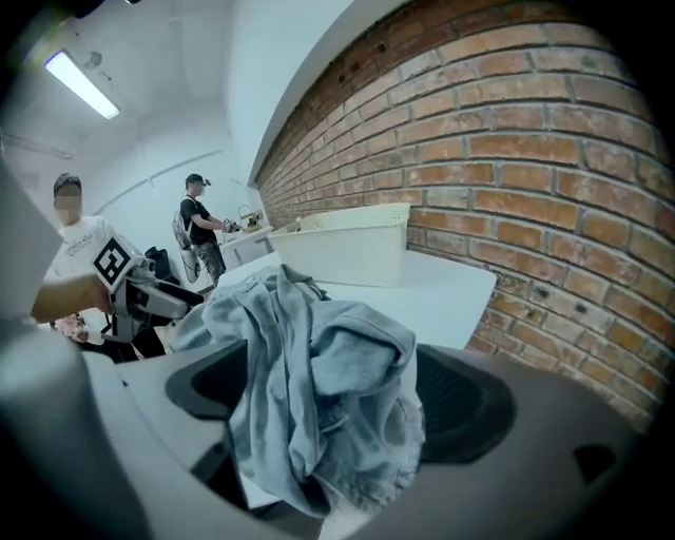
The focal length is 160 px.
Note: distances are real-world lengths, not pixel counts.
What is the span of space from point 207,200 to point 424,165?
111.84 inches

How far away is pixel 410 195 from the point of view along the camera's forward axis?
40.5 centimetres

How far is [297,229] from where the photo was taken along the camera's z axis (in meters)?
0.534

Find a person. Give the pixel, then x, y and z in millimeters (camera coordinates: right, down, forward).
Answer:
(200,236), at (-1309, -336, 1322)

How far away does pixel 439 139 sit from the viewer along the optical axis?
0.266 meters

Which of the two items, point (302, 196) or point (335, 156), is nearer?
point (335, 156)

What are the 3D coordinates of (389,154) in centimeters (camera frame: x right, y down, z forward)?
(17.3, -34.3, 39.5)

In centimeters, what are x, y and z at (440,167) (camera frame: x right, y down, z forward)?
(26.3, -24.8, 30.0)

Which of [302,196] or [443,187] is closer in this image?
[443,187]

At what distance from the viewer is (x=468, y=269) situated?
0.314 metres

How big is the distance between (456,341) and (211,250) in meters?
1.946

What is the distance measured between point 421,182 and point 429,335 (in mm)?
377

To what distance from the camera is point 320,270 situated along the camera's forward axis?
392mm

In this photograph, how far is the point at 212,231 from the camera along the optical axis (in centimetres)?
145.0

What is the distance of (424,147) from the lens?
0.304m

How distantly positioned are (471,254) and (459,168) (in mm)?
208

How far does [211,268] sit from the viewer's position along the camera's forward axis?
1.498m

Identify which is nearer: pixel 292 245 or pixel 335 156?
pixel 292 245
